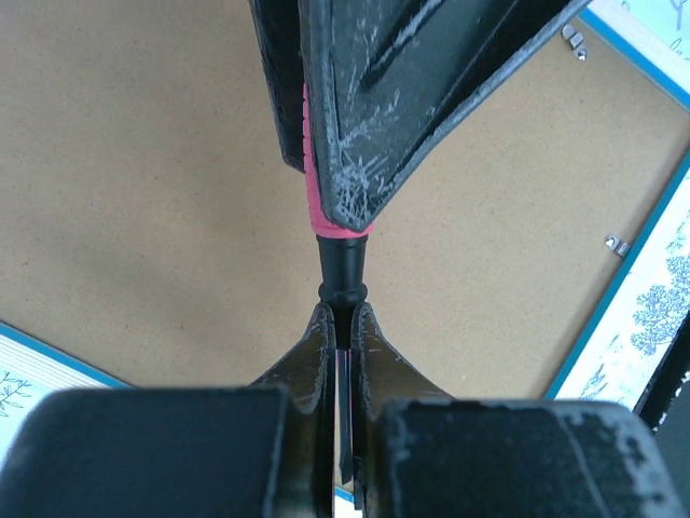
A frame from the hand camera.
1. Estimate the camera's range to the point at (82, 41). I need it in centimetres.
The camera is 20.4 cm from the point at (82, 41).
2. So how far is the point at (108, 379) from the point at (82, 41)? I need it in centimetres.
I get 16.8 cm.
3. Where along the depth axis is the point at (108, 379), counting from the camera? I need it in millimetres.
It's about 215 mm away.
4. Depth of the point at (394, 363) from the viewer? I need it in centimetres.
9.2 cm.
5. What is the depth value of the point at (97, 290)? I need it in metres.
Depth: 0.214 m.
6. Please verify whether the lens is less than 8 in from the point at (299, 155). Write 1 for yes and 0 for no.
1
